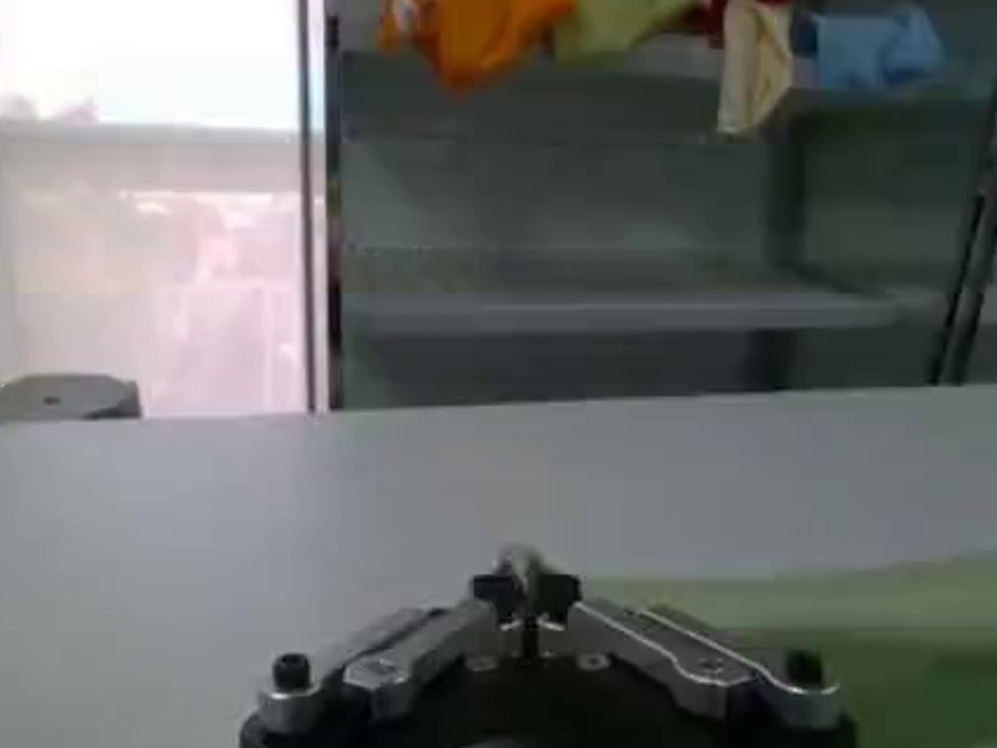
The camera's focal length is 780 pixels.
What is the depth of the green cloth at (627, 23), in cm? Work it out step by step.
Physical size ≈ 14.4 cm
Opposite edges: (559, 23), (672, 23)
Size in the image = 672 − 559 = 113 px
Distance = focal length × physical size ÷ size in the image = 780 × 14.4 ÷ 113 = 99.4 cm
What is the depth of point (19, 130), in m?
1.39
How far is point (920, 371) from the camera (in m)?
1.30
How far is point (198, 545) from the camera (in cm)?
36.1
